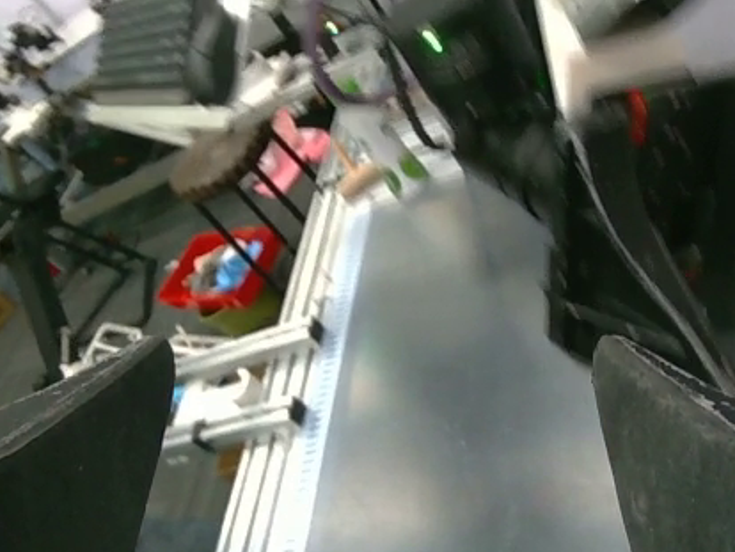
Q: Depth estimate for the spot at (572, 504), please.
1. 0.226 metres
2. 0.584 metres
3. 0.940 metres
4. 0.363 metres
A: 2.
Q: Less than 2 metres between the lens and the spot at (52, 220)?
1. No
2. Yes
A: 1.
Q: Is the camera more than 8 metres away from the spot at (93, 302)?
1. No
2. Yes
A: 1.
Q: Report the depth value at the spot at (677, 451).
1. 0.197 metres
2. 0.055 metres
3. 0.104 metres
A: 3.
Q: the depth at the spot at (32, 226)?
1. 0.914 metres
2. 0.649 metres
3. 0.461 metres
A: 1.
